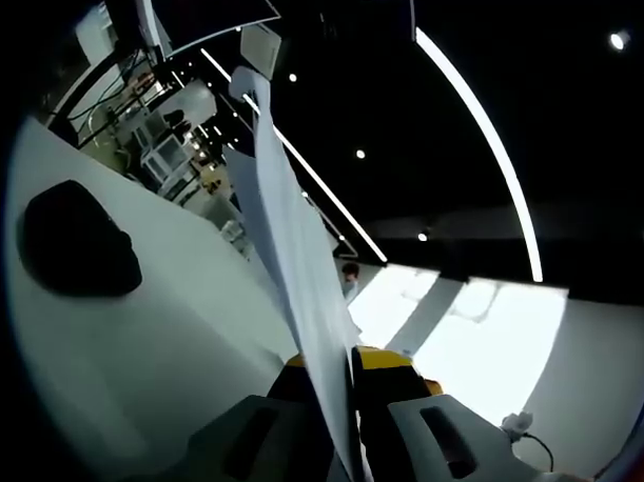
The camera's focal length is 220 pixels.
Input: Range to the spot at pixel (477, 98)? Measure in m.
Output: Approx. 1.08 meters
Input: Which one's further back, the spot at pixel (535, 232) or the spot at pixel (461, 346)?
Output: The spot at pixel (461, 346)
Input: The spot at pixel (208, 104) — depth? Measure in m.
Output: Approx. 4.60 meters
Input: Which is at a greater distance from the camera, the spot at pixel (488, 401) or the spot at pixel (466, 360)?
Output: The spot at pixel (466, 360)
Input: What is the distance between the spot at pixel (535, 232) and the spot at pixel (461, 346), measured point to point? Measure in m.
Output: Approx. 1.68 meters
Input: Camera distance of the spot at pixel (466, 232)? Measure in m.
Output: Approx. 2.59 meters
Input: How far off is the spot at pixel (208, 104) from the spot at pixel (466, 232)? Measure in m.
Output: Approx. 6.52 meters
